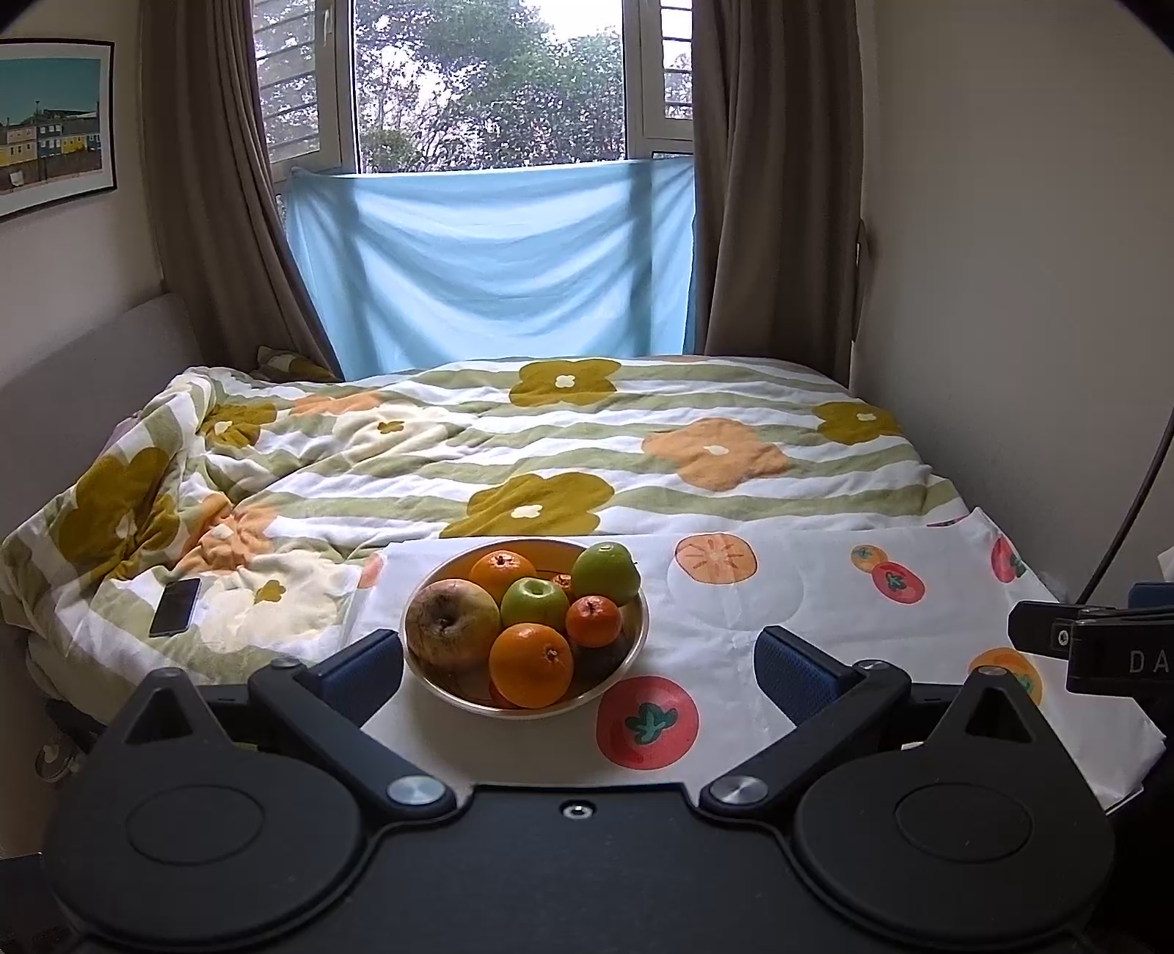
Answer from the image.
Query: To reach the dark phone starting at the small tangerine at [593, 621], which would be the wrong way to move in the image, right or left?
Result: Right.
Query: If I crop a thin strip at a time from the left side, which of the dark phone or the brownish apple stays in the picture longer?
Result: The brownish apple.
Query: If the camera faces along -z, as in OpenGL, which would have the larger z coordinate, the brownish apple or the dark phone?
Result: The brownish apple.
Query: If two balls were rolled at equal speed straight from the camera, one to the dark phone and one to the brownish apple, which object would be hit later, the dark phone or the brownish apple?
Result: The dark phone.
